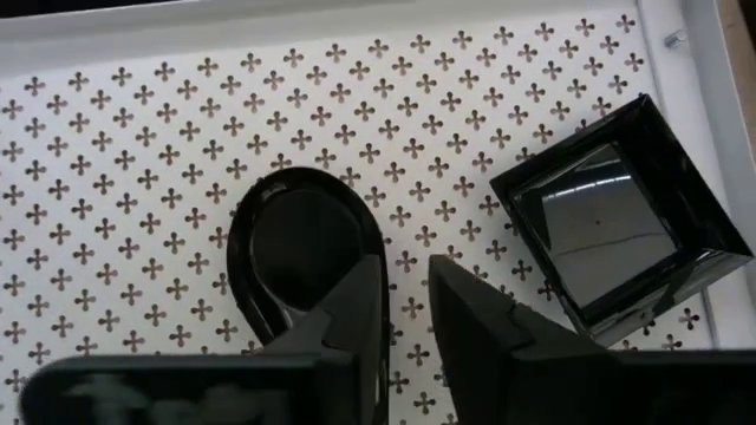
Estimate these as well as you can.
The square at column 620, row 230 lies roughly 7.9 cm from the fingertips.
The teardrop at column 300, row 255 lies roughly 4.3 cm from the fingertips.
